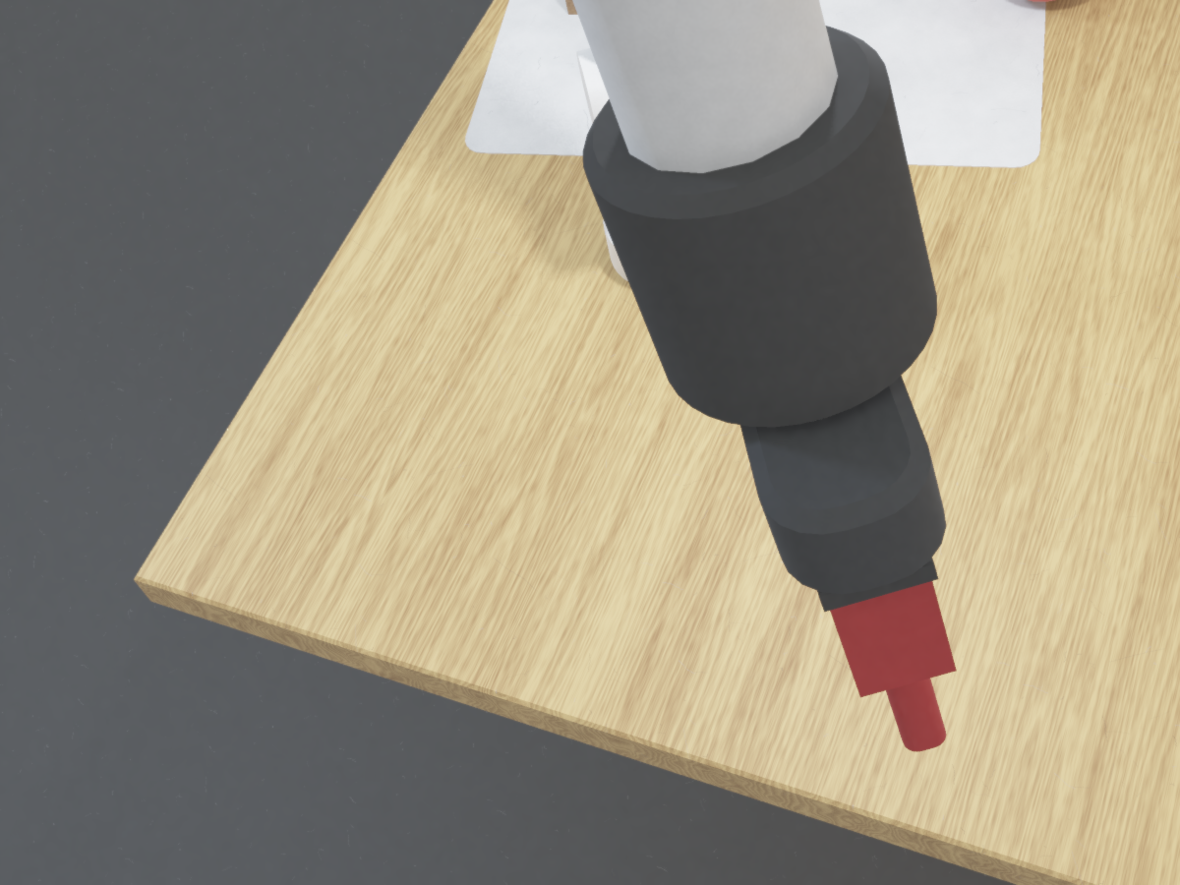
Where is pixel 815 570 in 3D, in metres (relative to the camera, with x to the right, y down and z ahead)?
(0.044, 0.025, 0.294)

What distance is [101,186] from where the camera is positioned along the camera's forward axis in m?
2.158

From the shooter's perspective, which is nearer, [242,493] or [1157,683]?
[1157,683]

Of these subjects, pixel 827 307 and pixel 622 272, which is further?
pixel 622 272

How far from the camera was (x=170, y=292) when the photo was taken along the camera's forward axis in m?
2.018

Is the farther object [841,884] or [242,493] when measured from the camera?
[841,884]

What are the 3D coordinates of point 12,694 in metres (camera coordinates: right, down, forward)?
(-0.647, 0.282, 1.702)

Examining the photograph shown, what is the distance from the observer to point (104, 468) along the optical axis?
186.6 cm

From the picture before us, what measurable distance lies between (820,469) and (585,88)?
22.03 inches

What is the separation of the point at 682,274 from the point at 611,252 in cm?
63.5

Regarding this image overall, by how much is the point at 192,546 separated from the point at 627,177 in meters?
0.633

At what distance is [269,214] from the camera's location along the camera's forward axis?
2.073m

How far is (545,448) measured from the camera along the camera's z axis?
854 mm

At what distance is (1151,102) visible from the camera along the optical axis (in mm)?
931

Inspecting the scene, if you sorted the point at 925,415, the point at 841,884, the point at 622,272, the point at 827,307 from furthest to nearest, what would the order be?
the point at 841,884 → the point at 622,272 → the point at 925,415 → the point at 827,307

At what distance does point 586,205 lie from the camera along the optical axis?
955mm

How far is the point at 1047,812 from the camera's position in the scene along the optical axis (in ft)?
2.280

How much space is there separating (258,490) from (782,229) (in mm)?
647

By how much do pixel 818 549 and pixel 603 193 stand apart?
7.8 cm

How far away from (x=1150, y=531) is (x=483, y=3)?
170.2 centimetres

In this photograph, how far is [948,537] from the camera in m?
0.783

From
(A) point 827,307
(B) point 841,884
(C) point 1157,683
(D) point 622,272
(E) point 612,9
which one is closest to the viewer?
(E) point 612,9

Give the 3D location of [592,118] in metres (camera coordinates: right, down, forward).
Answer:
(0.001, -0.175, 0.820)
